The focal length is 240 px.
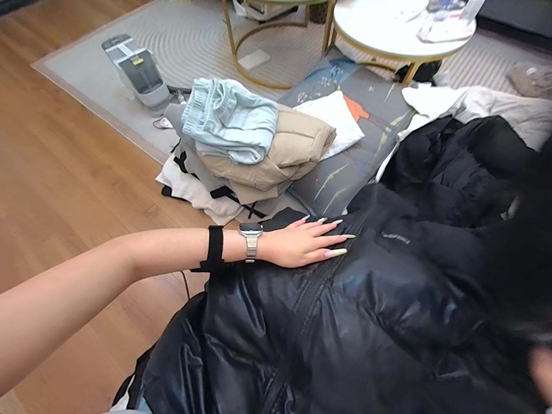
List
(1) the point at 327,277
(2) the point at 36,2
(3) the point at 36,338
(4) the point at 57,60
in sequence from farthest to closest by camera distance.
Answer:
(2) the point at 36,2, (4) the point at 57,60, (1) the point at 327,277, (3) the point at 36,338

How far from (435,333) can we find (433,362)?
0.043 metres

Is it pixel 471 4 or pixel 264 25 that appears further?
pixel 264 25

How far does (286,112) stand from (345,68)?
41.4cm

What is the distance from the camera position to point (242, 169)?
0.726 meters

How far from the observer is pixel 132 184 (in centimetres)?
101.2

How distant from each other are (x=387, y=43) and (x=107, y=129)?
1.292 metres

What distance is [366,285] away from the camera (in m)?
0.357

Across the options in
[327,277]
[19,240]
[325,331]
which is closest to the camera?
[325,331]

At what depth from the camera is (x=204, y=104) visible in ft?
2.213

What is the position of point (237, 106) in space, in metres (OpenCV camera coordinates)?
(-0.112, -0.295, 0.694)

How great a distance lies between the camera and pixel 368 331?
1.077ft

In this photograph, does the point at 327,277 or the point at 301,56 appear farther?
the point at 301,56

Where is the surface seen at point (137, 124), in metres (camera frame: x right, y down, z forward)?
(-0.679, -0.402, 1.154)

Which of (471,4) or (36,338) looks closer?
(36,338)

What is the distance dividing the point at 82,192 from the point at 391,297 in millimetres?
1251

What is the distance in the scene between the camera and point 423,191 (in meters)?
0.817

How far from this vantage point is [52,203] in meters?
1.046

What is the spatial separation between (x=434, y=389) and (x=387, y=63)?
152.6 cm

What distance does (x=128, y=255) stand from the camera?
0.996ft

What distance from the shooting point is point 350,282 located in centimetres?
36.4

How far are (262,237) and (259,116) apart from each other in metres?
0.467

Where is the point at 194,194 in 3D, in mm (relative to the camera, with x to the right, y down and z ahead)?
(-322, -47, 936)
